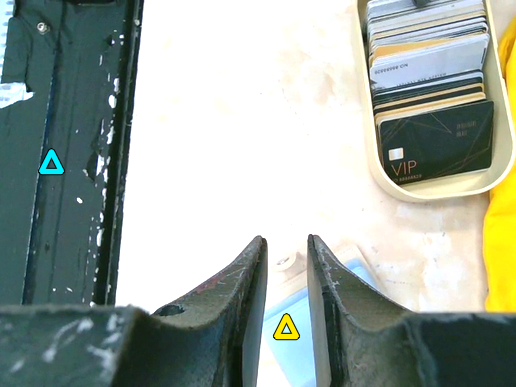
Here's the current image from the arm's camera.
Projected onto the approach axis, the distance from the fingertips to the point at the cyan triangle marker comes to 147 millimeters.
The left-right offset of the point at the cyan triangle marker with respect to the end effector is 219 millimeters left.
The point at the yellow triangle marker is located 150 millimeters from the end effector's fingertips.
